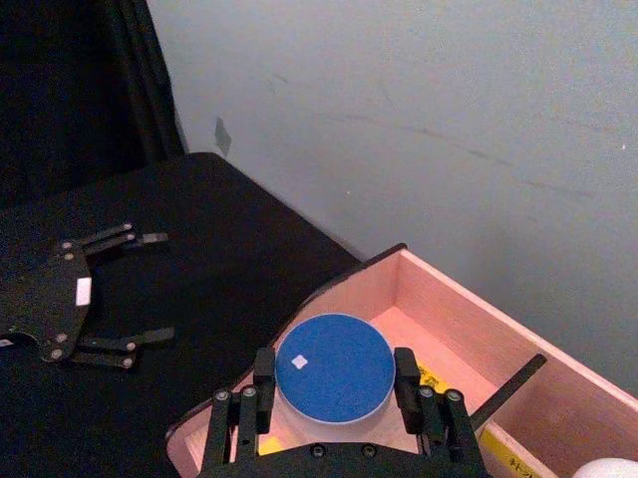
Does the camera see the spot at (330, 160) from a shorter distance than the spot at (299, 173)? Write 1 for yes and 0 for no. 1
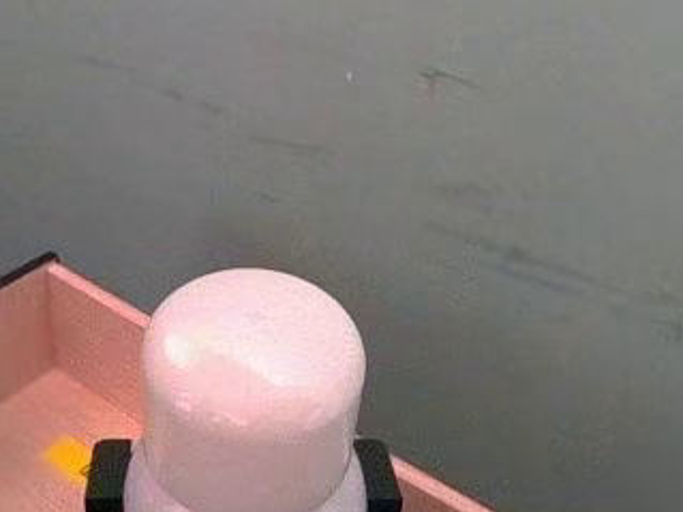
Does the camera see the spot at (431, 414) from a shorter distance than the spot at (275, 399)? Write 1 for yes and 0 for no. 0
